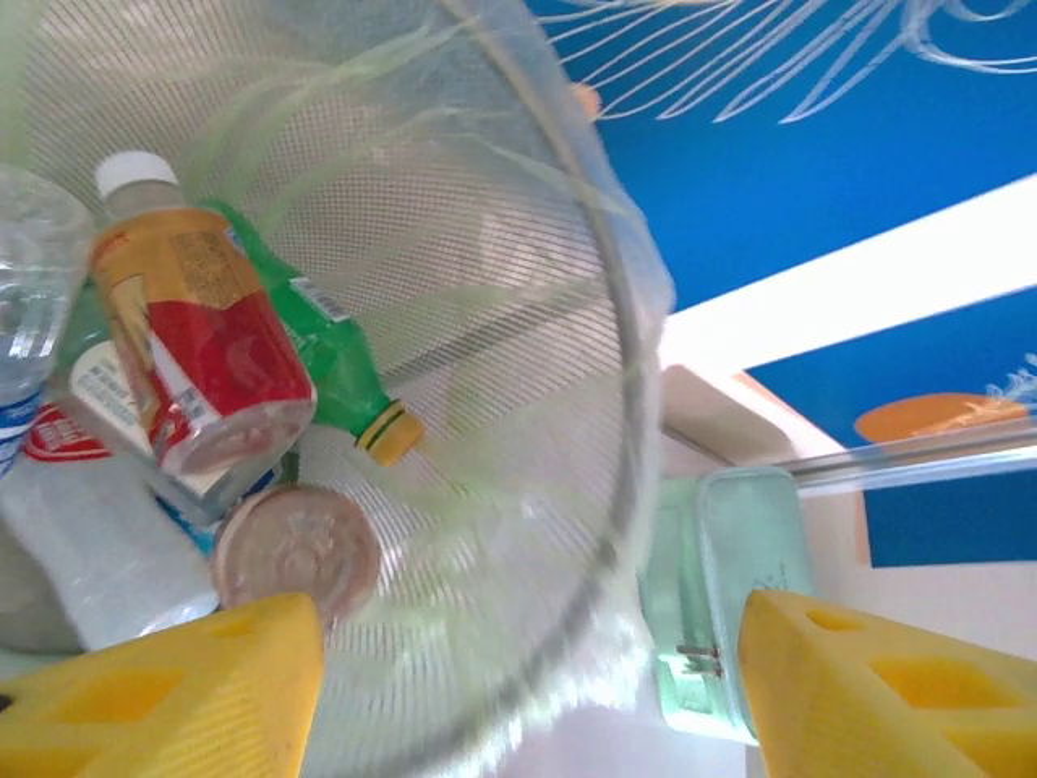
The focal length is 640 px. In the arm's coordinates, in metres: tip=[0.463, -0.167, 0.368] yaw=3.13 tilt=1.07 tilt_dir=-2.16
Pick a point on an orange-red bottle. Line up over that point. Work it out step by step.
Orange-red bottle: pixel (203, 333)
Where the gripper would land: (68, 639)
Offset right in the picture ≈ -0.010 m (measured in the arm's xy plane; from this camera angle, the point appears right of the landing spot)
Offset up in the picture ≈ 0.103 m
Picture right, in the arm's axes = (cos(yaw), sin(yaw)) = (cos(3.13), sin(3.13)) = (-1.000, 0.012)
Picture up, in the arm's axes = (-sin(yaw), cos(yaw)) = (-0.012, -1.000)
Move = offset right · picture right + offset up · picture up = -0.010 · (-1.000, 0.012) + 0.103 · (-0.012, -1.000) = (0.009, -0.103) m
Target = tip + move = (0.463, -0.167) + (0.009, -0.103) = (0.472, -0.270) m
Distance to move = √(0.009² + (-0.103)²) = 0.103 m
Lined up before the move (within 0.02 m)? 0.103 ≥ 0.02, so no
